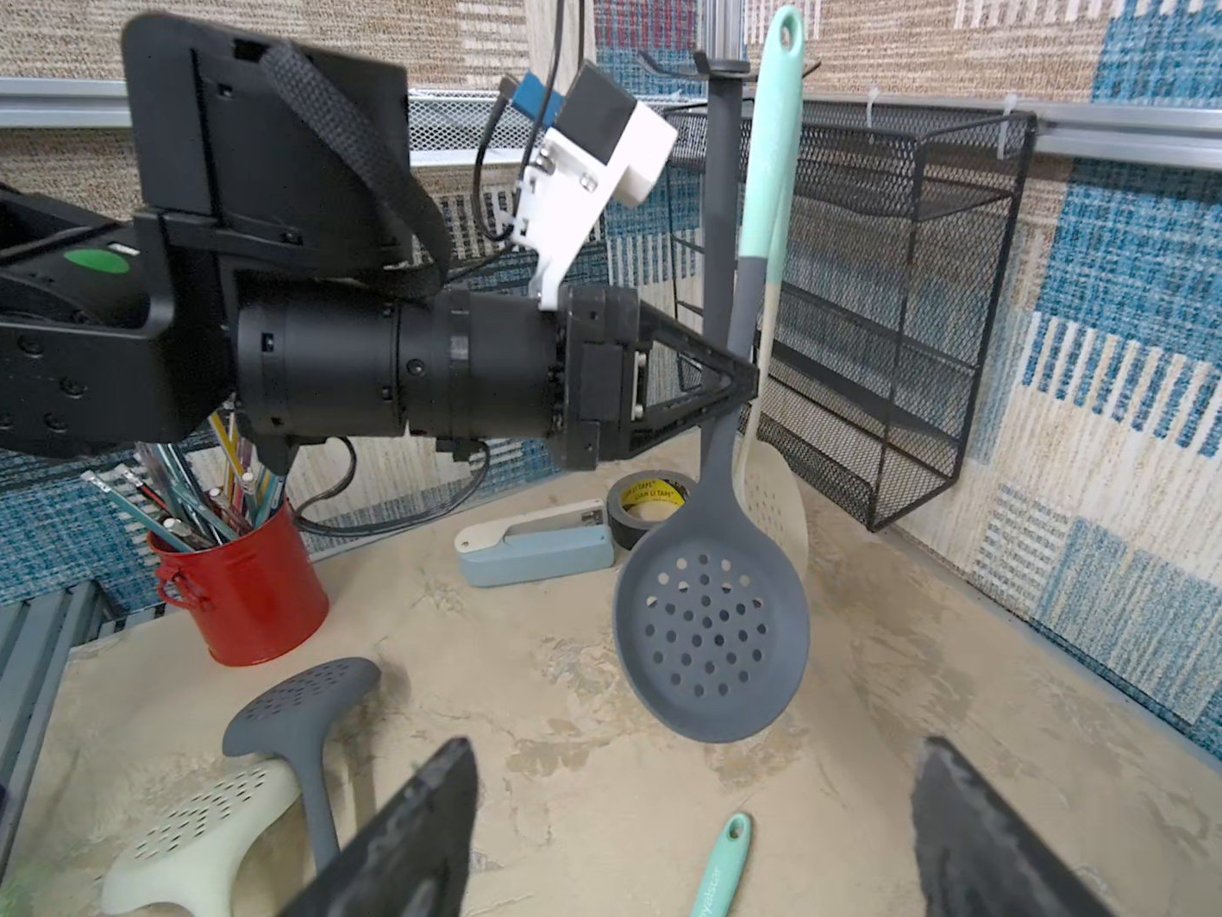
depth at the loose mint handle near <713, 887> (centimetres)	35
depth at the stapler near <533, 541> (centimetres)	57
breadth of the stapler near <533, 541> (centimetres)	7
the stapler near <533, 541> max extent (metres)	0.14
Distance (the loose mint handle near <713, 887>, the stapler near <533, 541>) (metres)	0.32
